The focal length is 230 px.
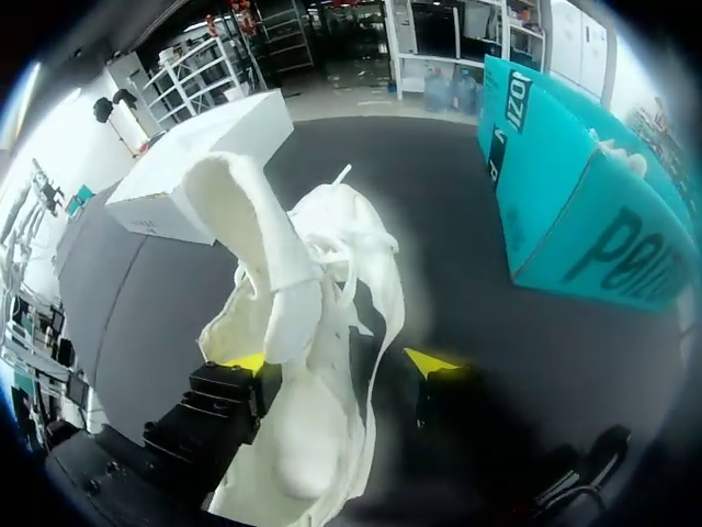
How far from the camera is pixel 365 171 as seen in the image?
29.2cm

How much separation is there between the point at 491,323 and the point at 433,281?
6.8 cm

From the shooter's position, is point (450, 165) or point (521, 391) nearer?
point (521, 391)

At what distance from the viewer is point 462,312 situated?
0.597 ft

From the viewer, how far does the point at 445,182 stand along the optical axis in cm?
25.8

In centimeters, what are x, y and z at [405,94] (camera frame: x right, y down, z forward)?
(74.9, -207.1, 216.3)

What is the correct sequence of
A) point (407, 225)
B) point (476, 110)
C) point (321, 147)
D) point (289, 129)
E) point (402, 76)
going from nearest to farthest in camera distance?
1. point (407, 225)
2. point (321, 147)
3. point (289, 129)
4. point (476, 110)
5. point (402, 76)

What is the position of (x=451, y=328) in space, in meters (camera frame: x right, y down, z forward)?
(0.092, 0.053, 0.177)

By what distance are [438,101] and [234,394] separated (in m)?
2.531

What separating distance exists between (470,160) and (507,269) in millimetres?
178

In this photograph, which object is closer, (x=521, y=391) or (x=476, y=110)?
(x=521, y=391)

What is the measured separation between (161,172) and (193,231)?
0.344 m

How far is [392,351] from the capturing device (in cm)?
17.9

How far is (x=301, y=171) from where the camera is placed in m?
0.319

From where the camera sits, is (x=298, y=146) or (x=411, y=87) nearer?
(x=298, y=146)

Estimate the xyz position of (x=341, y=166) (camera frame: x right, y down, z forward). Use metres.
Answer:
(-0.002, -0.142, 0.307)

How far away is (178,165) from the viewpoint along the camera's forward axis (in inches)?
17.20

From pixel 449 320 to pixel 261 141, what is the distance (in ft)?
1.198

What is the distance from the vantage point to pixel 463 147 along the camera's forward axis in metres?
0.292

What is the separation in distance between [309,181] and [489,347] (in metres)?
0.289

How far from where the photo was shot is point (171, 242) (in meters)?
0.310

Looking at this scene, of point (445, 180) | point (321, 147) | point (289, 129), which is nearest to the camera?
point (445, 180)

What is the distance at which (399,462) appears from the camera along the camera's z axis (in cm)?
13.0
